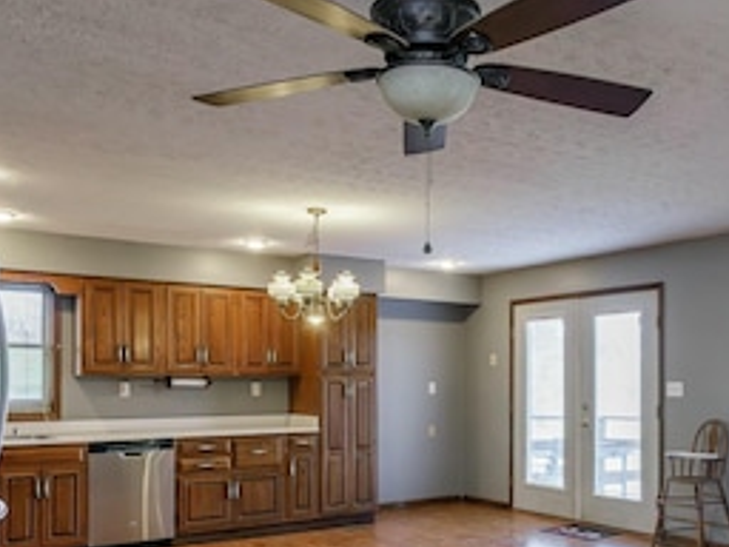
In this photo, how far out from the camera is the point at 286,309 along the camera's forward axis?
23.1ft

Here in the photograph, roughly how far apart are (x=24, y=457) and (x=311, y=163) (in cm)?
335

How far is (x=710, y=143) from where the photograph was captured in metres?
3.83

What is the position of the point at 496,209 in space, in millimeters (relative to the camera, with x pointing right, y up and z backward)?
(914, 411, -5442)

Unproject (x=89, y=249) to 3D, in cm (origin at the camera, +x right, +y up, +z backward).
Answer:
(-213, 14, -699)

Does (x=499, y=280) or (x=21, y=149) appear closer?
(x=21, y=149)

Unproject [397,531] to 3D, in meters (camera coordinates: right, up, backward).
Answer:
(0.31, -2.33, -7.09)

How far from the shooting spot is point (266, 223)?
6238 millimetres

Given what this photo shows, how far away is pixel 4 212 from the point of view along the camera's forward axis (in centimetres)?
611

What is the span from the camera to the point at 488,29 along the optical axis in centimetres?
207

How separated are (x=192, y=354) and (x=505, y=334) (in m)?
3.14

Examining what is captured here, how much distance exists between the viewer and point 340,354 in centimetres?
756

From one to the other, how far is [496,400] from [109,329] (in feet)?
12.7

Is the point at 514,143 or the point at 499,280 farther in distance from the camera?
the point at 499,280

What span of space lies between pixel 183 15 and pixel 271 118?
96 centimetres

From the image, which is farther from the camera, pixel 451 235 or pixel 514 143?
pixel 451 235

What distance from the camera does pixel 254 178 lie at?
15.9 ft

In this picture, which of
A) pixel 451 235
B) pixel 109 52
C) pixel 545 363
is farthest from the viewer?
pixel 545 363

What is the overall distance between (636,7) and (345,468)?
18.7ft

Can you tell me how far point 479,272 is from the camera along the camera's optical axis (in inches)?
338

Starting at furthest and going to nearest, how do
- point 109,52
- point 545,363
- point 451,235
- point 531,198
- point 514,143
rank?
point 545,363 → point 451,235 → point 531,198 → point 514,143 → point 109,52

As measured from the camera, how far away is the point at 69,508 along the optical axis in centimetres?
629

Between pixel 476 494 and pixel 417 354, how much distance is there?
1.69 m
